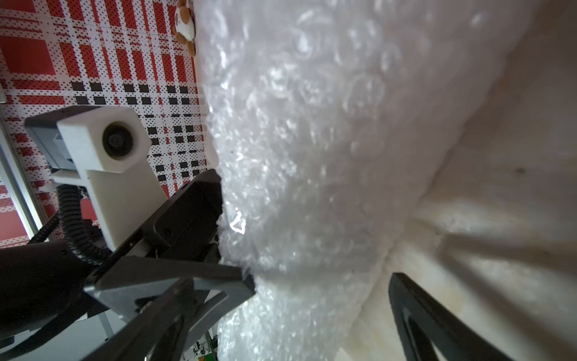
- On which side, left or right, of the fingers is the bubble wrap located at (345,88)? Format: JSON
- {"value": "right"}
